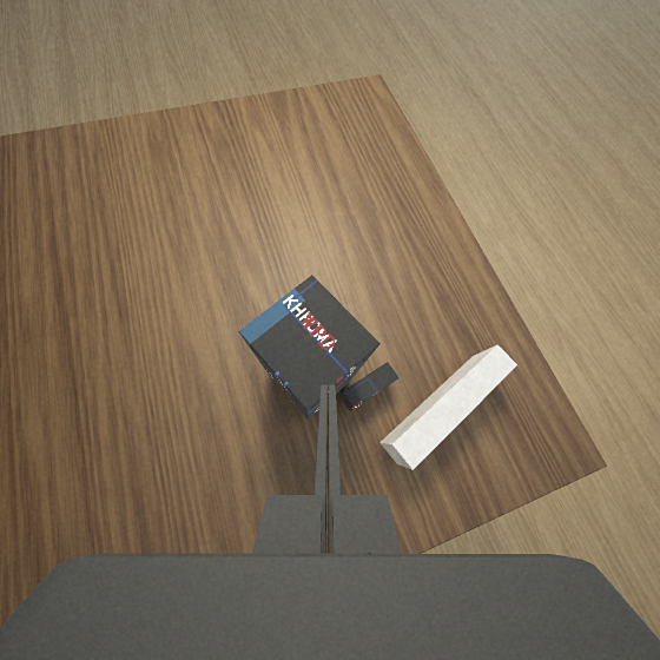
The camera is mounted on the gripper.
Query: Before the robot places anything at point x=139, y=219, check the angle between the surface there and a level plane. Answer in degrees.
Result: 0
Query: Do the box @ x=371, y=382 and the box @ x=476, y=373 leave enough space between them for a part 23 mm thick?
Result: Yep
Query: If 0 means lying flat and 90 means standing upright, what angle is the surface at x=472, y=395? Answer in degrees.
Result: 0
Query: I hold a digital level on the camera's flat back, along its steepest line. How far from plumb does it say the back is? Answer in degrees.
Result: 71
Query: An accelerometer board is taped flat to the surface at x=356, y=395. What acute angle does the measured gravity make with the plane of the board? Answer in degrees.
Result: 90
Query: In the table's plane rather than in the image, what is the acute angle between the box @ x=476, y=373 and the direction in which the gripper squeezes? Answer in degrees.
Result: 40
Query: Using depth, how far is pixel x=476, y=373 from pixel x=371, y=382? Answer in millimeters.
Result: 138
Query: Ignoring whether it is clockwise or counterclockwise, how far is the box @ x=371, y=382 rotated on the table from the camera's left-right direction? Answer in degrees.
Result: 33
